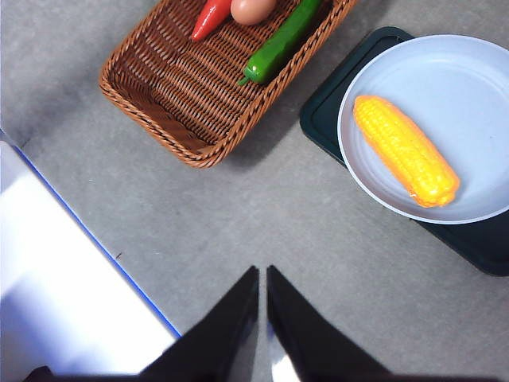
To push the green pepper at column 271, row 57 closer to the corn, which way in the camera image should the gripper shove it, left or right? Return JSON. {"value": "right"}
If you flipped this picture across its vertical axis, on which side of the green pepper at column 271, row 57 would the corn be: left or right? Return JSON. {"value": "left"}
If the photo were flipped upside down, which of the green pepper at column 271, row 57 or the corn would end up nearer the bottom edge? Return JSON. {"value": "the green pepper"}
Is the right half of the image free of the plate at column 446, row 79? Return JSON. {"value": "no"}
